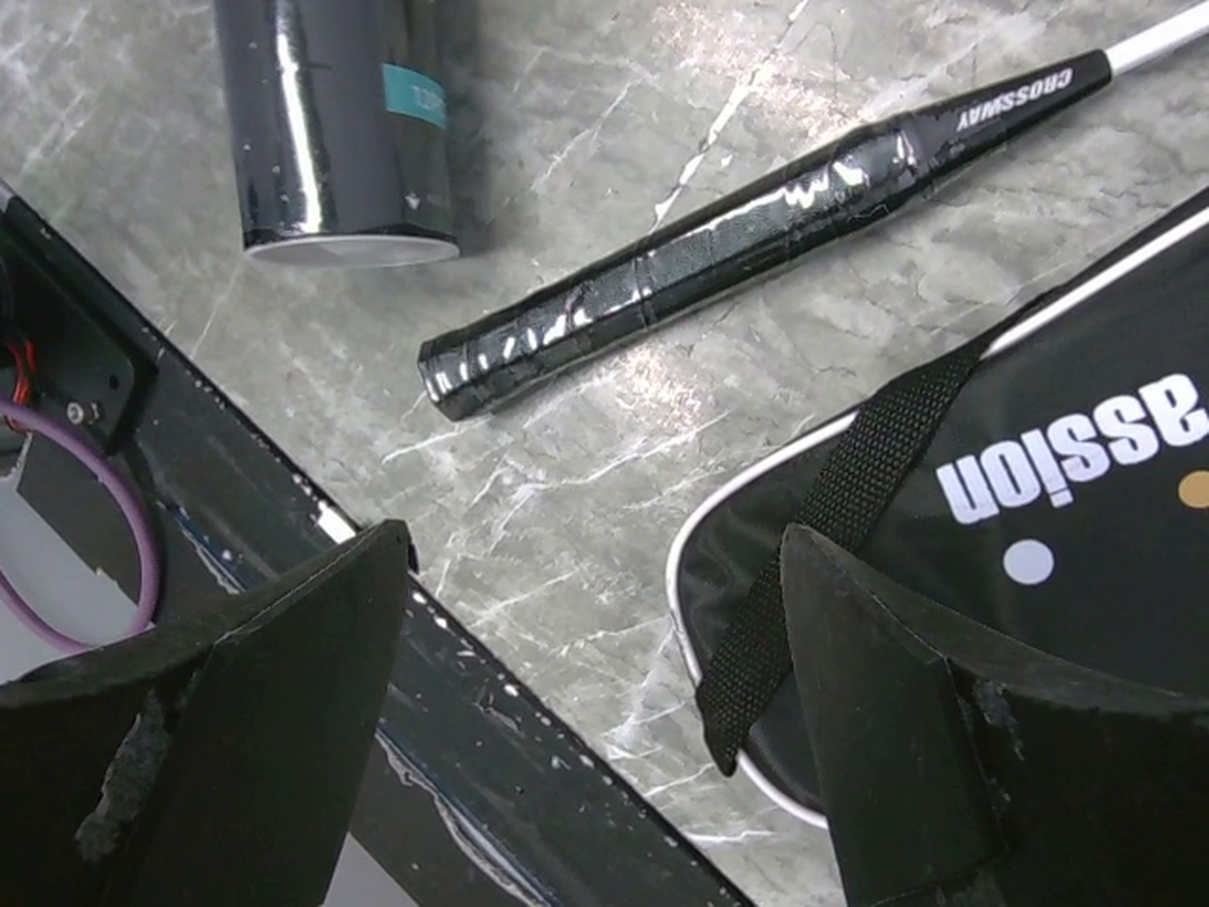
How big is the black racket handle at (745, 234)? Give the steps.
Real span ≈ 20.7 cm
Edges: (427, 392), (1105, 57)
Span in the image = √((1105 − 427)² + (392 − 57)²) = 756 px
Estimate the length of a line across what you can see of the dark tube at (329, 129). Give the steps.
Real span ≈ 6.3 cm
Edges: (233, 141), (444, 115)
Span in the image = √((444 − 233)² + (141 − 115)²) = 213 px
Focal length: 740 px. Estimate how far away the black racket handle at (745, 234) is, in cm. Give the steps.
Depth = focal length × real span / span in the image = 740 × 20.7 / 756 = 20.3 cm
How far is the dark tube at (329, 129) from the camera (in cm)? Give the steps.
Depth = focal length × real span / span in the image = 740 × 6.3 / 213 = 21.9 cm
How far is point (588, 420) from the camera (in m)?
0.256
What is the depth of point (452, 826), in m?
0.301
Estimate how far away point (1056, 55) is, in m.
0.192
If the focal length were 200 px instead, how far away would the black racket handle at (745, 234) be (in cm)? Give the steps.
Depth = focal length × real span / span in the image = 200 × 20.7 / 756 = 5.5 cm
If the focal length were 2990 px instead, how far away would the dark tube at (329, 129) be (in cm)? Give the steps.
Depth = focal length × real span / span in the image = 2990 × 6.3 / 213 = 88.4 cm
